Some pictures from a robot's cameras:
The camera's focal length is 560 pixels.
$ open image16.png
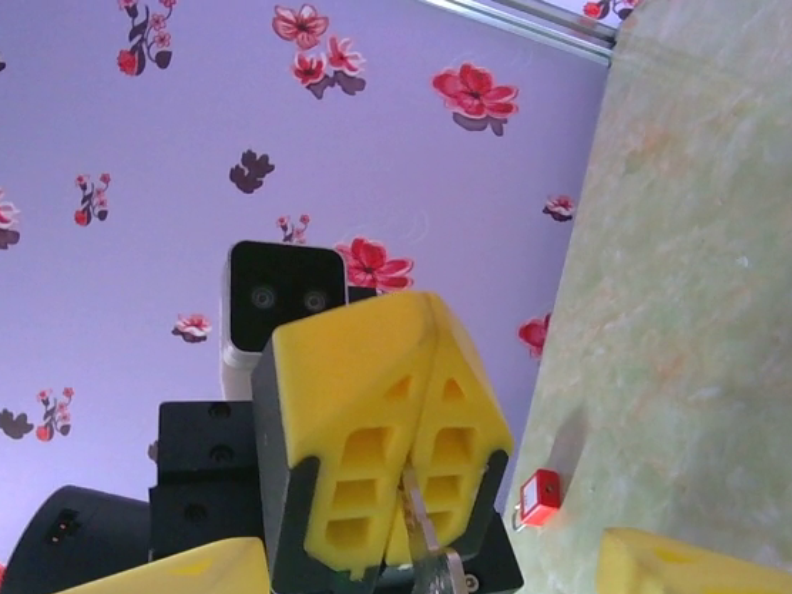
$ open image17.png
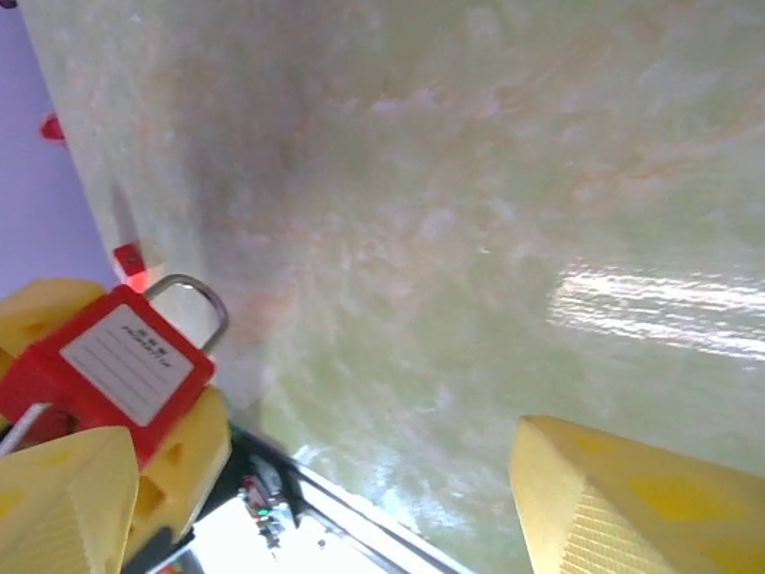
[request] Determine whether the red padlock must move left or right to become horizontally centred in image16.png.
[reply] left
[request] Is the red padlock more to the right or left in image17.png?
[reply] left
